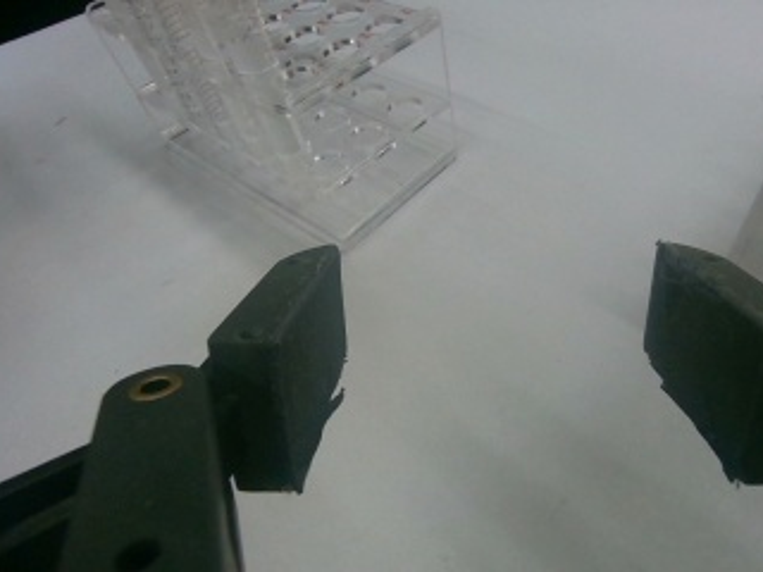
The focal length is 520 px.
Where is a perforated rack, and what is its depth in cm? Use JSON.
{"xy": [294, 89], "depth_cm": 18.3}
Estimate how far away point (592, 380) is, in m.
0.180
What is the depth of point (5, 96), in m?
0.347
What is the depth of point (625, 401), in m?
0.175
